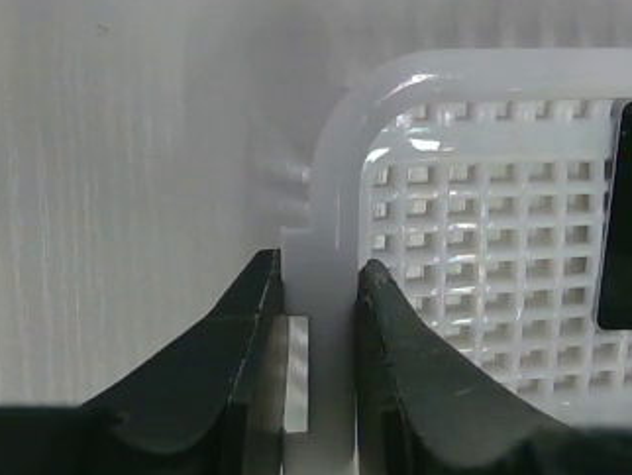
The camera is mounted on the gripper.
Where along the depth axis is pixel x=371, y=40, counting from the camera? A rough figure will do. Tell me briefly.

Depth: 0.16 m.

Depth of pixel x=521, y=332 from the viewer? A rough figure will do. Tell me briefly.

Roughly 0.18 m.

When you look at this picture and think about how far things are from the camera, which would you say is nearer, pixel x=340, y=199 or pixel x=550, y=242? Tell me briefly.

Looks like pixel x=340, y=199.

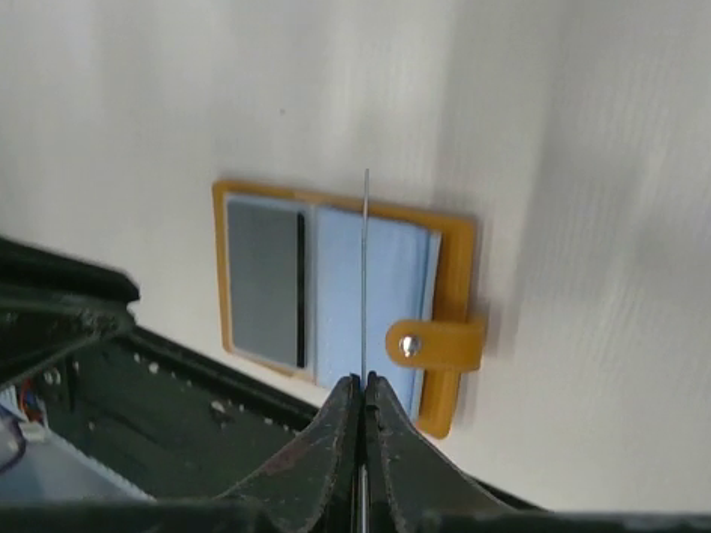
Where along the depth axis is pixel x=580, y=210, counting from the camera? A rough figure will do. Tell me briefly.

Depth: 0.23 m.

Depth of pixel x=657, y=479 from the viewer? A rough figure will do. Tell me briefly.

Roughly 0.23 m.

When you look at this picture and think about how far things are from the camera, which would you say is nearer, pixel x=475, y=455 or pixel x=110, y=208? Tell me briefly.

Looks like pixel x=475, y=455.

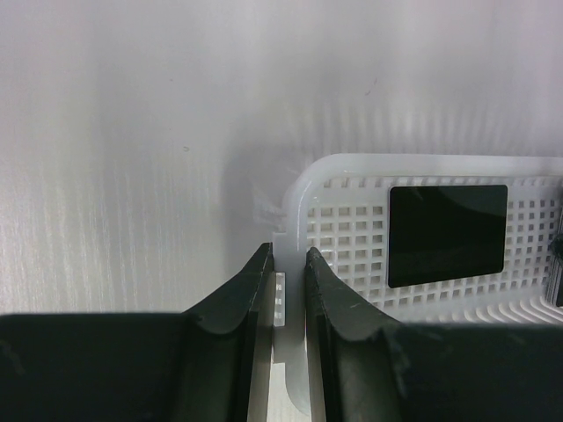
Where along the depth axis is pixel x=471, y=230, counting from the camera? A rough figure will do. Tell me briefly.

Depth: 0.20 m.

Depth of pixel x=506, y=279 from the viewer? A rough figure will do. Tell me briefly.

Roughly 0.22 m.

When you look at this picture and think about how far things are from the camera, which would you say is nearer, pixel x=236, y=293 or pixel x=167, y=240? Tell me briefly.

Looks like pixel x=236, y=293.

